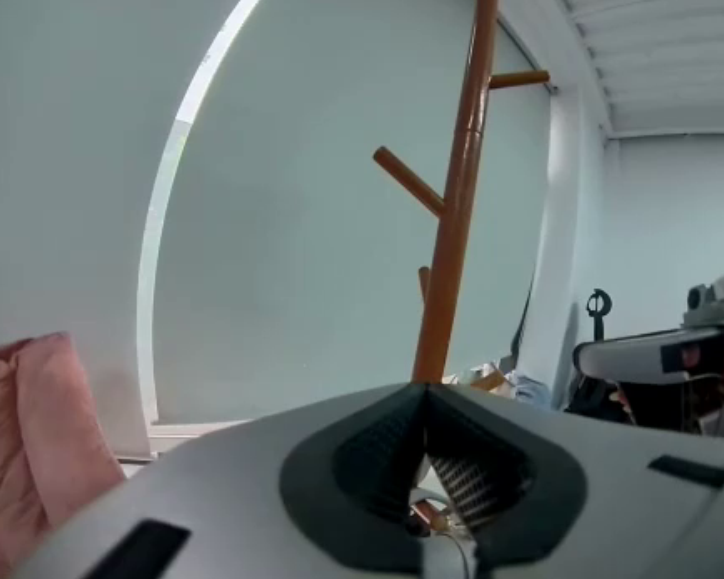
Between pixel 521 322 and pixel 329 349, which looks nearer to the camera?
pixel 329 349

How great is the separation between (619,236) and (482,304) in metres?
1.885

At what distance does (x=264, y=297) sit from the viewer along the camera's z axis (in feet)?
2.031

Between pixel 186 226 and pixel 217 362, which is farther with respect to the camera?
pixel 217 362

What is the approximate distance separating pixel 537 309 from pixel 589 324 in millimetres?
876

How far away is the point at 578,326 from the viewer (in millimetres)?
1393

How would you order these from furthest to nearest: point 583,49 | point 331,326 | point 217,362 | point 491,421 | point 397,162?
point 583,49
point 331,326
point 217,362
point 397,162
point 491,421

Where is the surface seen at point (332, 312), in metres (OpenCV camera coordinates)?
(-0.082, 0.065, 0.715)

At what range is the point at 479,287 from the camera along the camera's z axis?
1.061 metres

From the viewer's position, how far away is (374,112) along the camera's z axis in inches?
25.58

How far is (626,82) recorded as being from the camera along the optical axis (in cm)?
91.6

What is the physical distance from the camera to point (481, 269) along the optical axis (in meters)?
1.040

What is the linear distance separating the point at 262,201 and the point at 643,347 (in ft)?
2.220

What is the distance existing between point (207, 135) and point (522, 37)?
1768 mm

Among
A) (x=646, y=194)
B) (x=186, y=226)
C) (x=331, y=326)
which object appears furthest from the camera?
(x=646, y=194)

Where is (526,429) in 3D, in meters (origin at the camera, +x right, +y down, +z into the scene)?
(0.047, 0.045, 0.062)

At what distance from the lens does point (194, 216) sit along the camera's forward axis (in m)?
0.512

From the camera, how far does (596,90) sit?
3.442 feet

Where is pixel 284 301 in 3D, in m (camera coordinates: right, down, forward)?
(-0.195, 0.031, 0.645)

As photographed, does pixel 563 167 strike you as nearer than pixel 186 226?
No

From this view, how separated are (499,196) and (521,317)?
2.631 ft

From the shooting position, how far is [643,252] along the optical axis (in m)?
1.350

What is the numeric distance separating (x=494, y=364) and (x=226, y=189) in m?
1.457
